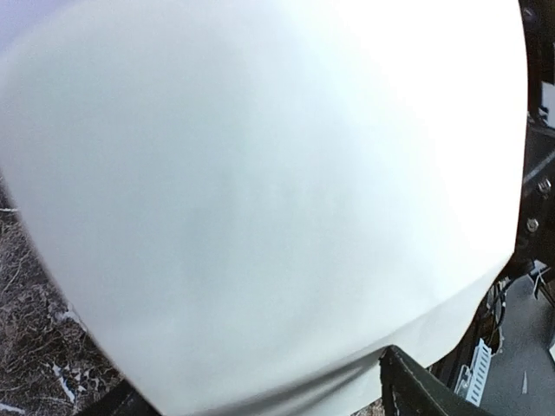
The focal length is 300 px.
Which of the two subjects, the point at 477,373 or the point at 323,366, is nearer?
the point at 323,366

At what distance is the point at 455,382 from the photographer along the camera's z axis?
0.321 m

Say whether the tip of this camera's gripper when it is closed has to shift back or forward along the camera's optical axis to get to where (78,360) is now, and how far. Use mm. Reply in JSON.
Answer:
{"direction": "forward", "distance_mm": 119}

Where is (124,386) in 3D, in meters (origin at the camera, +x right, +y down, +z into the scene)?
(-0.041, 0.049, 0.066)

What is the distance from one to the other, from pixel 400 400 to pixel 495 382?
488 millimetres

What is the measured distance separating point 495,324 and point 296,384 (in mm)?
550

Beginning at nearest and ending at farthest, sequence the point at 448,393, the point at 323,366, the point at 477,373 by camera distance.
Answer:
1. the point at 448,393
2. the point at 323,366
3. the point at 477,373

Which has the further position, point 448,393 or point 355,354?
point 355,354

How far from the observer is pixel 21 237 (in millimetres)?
250

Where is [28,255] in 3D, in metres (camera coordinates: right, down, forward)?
(-0.261, 0.049, 0.244)

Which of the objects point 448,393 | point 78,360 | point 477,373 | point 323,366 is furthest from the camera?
point 477,373

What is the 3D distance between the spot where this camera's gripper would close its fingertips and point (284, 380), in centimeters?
1.8

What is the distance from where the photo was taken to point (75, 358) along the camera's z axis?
0.212 m

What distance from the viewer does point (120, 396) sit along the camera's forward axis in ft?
0.201

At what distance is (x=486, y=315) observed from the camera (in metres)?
0.418

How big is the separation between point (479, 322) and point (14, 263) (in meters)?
0.678

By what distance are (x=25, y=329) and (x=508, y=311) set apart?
0.771 metres

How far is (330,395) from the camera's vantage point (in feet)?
0.314

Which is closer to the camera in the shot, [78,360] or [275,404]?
[275,404]

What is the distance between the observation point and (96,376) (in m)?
0.211

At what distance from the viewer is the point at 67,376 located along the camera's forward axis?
7.81 inches

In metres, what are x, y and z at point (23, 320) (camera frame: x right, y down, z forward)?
(-0.241, 0.109, 0.207)

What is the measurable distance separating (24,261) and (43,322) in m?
0.073

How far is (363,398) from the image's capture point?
0.118 metres

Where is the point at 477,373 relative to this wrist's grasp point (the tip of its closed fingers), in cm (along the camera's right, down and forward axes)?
(32.3, 20.5, 24.6)
